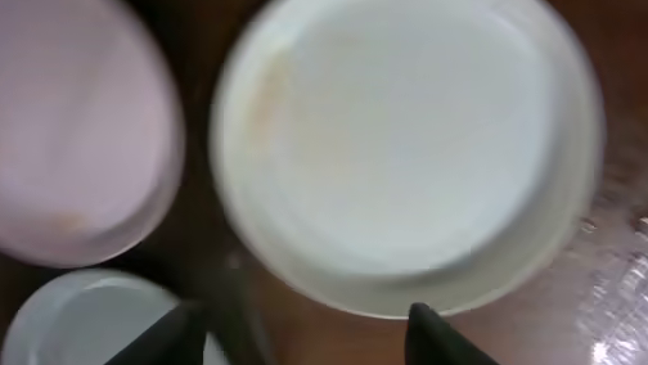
<question>distance camera pixel (70, 303)
(in inches)</question>
<answer>Somewhere near 11.5 inches.</answer>
<question>Would you say pixel (450, 48) sits under 5 inches away from the camera?</question>
<answer>No.</answer>
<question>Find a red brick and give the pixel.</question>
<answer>The camera can't see the red brick from here.</answer>
<question>Give a pixel on a plate, and its distance along the optical axis in inches.</question>
<answer>(403, 133), 8.8 inches</answer>
